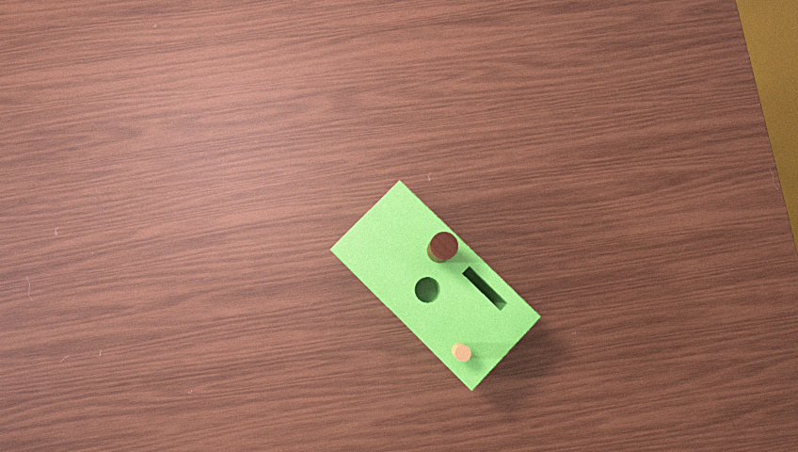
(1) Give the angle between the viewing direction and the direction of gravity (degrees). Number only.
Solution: 7
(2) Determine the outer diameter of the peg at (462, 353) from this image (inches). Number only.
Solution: 0.3
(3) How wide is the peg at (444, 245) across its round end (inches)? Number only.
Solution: 0.5
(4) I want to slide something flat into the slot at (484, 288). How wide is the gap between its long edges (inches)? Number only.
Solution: 0.2
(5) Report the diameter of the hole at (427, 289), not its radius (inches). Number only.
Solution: 0.5
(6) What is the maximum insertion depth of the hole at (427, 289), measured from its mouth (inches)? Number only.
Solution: 0.7
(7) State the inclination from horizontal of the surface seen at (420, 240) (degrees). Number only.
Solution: 0
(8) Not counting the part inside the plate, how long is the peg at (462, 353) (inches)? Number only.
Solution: 0.6
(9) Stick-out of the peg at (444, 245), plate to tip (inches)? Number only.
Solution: 1.1
